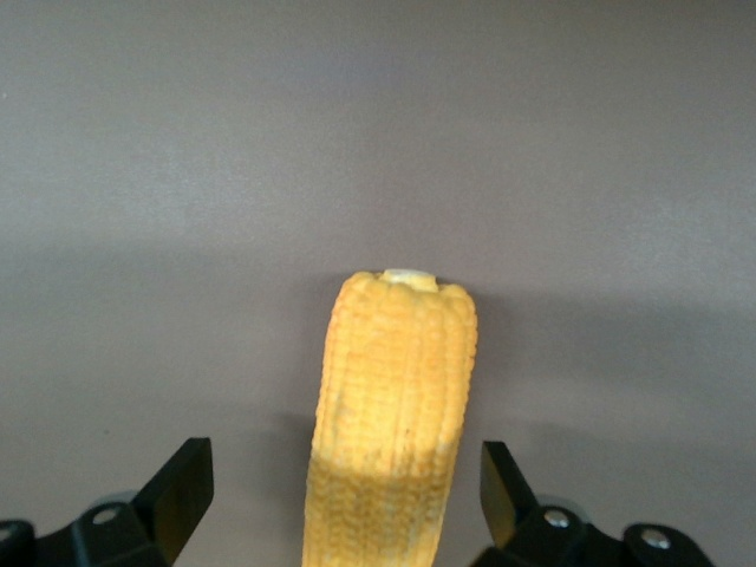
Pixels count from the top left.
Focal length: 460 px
### Does the end effector need a leftward or rightward shift to align with the corn located at [403, 330]?
right

### I'm the arm. In my wrist camera, how far is the corn located at [403, 330] above or below where I'm pointing?
up by 4.9 cm

### Can you tell how far the corn located at [403, 330] is from the camera?
13.9 cm

